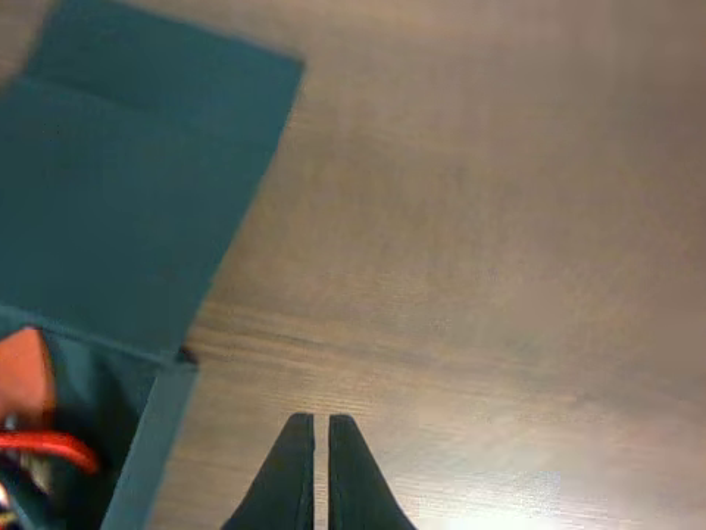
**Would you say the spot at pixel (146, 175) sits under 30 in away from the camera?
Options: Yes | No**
Yes

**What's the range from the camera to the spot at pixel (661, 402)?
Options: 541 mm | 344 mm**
344 mm

